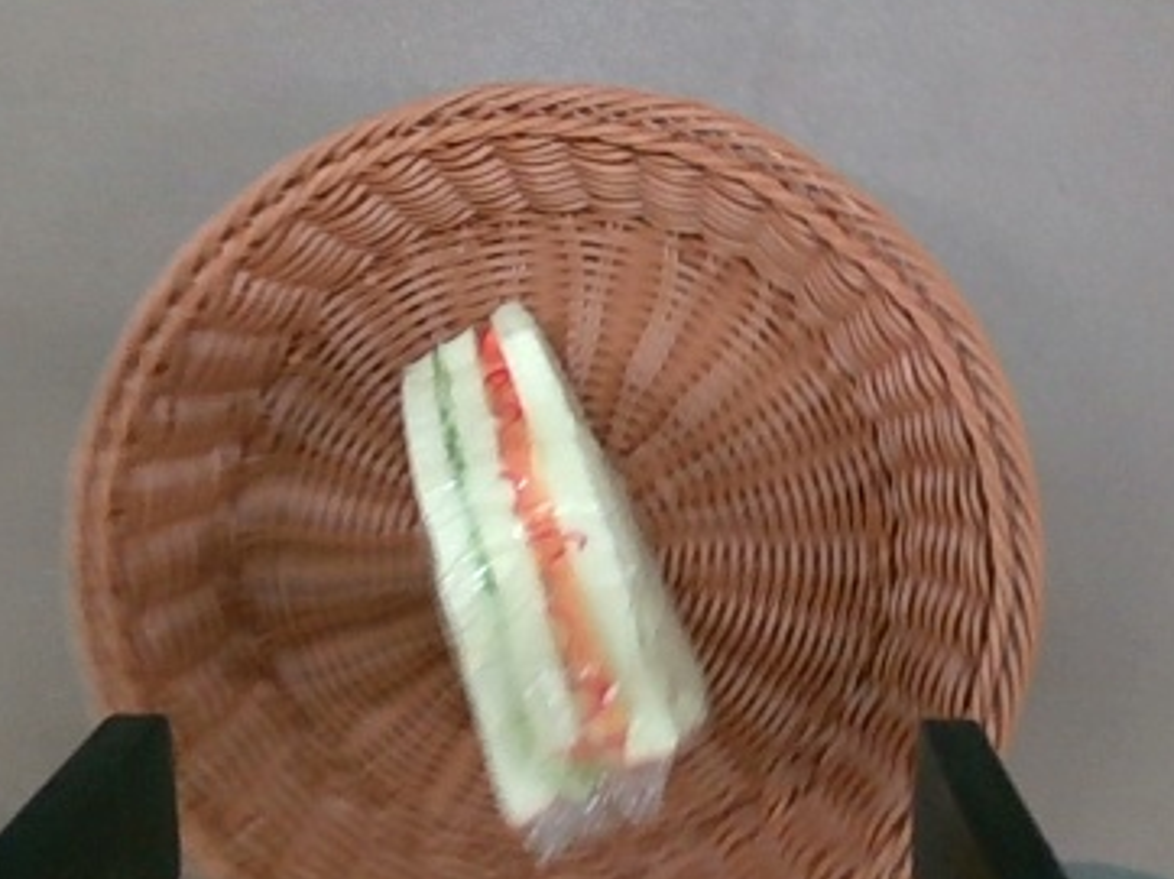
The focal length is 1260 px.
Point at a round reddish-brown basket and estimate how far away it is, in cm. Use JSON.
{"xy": [786, 381], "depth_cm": 41.2}
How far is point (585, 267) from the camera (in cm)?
40.8
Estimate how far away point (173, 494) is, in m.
0.397
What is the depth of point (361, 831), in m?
0.418
